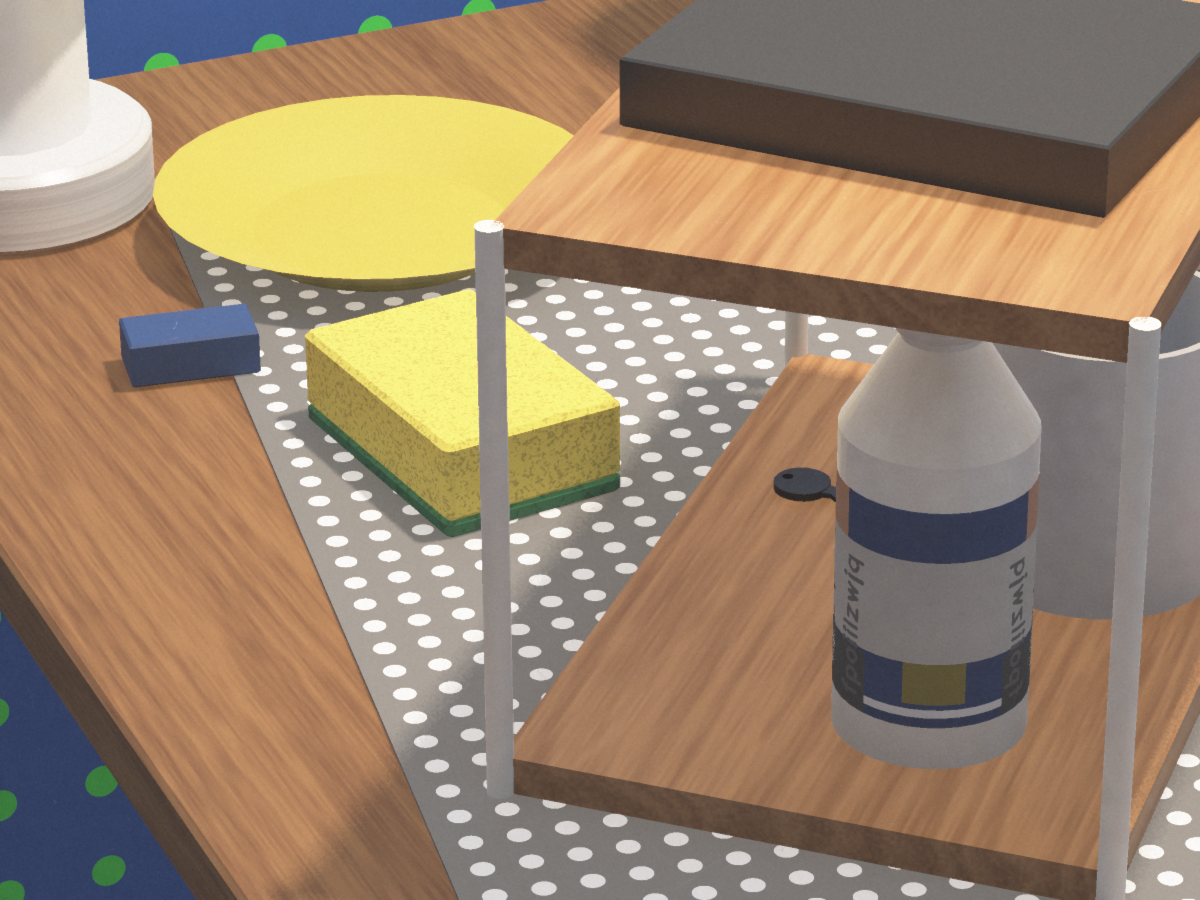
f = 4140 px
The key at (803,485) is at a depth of 146 cm.
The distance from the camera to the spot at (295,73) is 184 cm.
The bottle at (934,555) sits 126 cm from the camera.
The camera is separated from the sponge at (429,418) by 146 cm.
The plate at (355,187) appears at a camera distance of 172 cm.
